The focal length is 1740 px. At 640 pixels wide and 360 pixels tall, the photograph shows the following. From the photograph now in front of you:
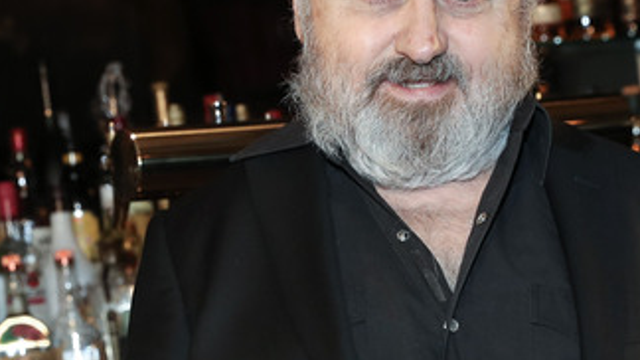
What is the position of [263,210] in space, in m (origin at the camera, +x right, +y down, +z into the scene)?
(-0.05, 0.03, 1.48)

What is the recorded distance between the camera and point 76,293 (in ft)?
8.27

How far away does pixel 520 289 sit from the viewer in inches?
56.6

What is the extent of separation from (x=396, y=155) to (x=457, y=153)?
5 cm

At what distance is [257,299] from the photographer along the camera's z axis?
4.71 feet

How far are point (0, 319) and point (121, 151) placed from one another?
2.79ft

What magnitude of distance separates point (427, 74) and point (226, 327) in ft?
0.89

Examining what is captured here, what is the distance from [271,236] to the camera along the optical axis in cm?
146

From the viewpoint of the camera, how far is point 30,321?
2402 mm

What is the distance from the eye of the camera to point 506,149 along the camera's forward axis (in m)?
1.52

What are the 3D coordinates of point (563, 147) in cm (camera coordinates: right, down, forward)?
(22, -3, 153)

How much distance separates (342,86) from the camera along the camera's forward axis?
1.49 meters

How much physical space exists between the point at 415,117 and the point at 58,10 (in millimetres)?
1758

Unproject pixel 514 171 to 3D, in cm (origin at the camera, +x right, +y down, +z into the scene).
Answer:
(17, -1, 152)

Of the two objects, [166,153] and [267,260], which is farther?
[166,153]

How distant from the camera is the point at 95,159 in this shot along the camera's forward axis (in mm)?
3058

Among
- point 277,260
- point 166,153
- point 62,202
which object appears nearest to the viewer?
point 277,260

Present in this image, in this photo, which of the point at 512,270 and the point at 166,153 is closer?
the point at 512,270

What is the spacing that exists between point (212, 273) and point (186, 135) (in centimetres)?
34

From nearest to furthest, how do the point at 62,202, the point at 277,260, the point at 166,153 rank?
the point at 277,260, the point at 166,153, the point at 62,202

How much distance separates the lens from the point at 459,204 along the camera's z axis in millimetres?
1529

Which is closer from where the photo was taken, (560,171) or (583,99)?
(560,171)

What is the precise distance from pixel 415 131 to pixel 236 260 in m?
0.18
